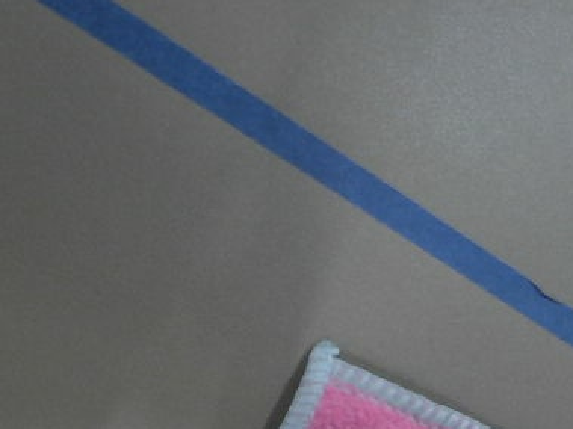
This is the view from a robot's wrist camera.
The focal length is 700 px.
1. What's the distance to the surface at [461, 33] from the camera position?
That's 20.3 cm.
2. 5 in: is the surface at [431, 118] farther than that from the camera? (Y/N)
Y
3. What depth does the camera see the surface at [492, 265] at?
20.5 cm, roughly.
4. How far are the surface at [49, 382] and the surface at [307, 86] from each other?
About 9.7 cm apart.
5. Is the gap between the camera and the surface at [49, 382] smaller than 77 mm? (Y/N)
N
